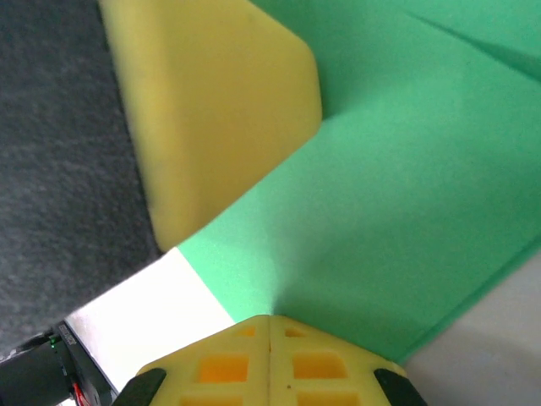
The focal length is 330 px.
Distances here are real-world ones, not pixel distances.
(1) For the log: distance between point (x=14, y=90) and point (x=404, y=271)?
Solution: 0.062 metres.
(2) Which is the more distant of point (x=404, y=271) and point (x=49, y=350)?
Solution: Point (x=49, y=350).
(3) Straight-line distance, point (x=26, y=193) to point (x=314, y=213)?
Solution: 0.055 metres.
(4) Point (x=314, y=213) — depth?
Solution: 0.075 metres.
